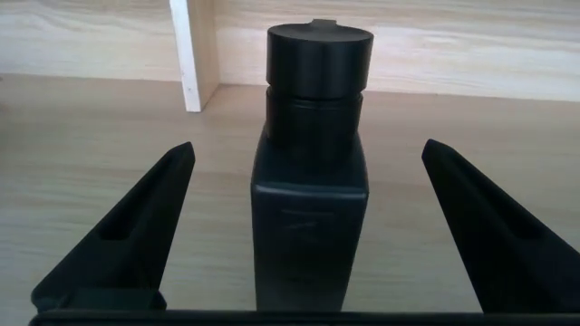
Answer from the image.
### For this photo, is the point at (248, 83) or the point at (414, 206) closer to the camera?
The closer one is the point at (414, 206).

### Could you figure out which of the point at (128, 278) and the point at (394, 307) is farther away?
The point at (394, 307) is the farther one.

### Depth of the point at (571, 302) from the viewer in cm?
6.0 centimeters, roughly.

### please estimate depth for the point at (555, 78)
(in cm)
About 40.4 centimeters from the camera.

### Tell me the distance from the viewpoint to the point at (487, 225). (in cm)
8.3 centimeters, roughly.

